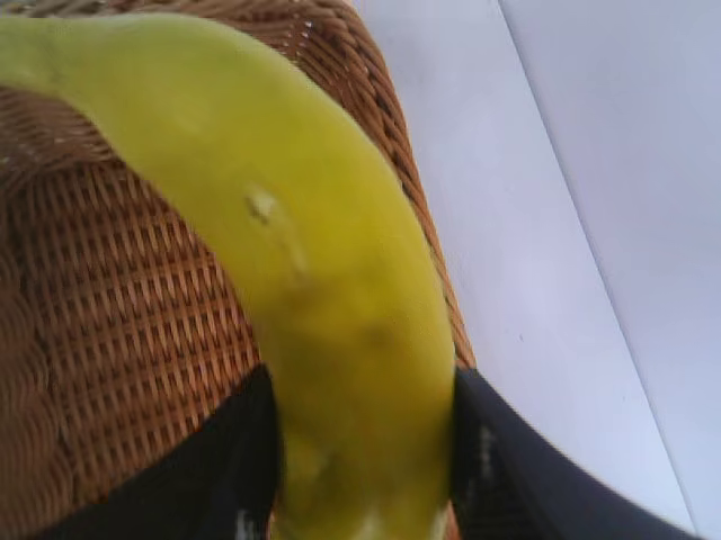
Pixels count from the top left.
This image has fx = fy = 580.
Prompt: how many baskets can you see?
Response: there's just one basket.

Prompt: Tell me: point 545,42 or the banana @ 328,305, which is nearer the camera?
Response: the banana @ 328,305

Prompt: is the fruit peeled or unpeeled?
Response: unpeeled

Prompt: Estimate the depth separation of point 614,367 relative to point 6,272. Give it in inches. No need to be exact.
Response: approx. 5 inches

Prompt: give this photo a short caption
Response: banana held above a woven basket

